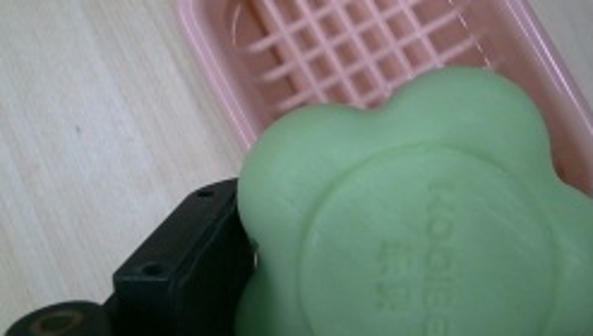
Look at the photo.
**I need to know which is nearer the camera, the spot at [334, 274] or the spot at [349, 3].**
the spot at [334, 274]

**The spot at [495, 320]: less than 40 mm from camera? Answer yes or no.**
no

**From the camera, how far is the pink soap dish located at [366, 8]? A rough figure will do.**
around 157 mm

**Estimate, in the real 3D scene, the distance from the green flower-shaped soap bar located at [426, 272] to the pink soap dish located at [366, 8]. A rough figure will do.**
around 111 mm

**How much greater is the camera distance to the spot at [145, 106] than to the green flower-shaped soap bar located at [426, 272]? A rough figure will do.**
around 112 mm

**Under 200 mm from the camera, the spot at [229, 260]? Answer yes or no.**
yes

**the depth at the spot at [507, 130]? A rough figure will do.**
around 67 mm

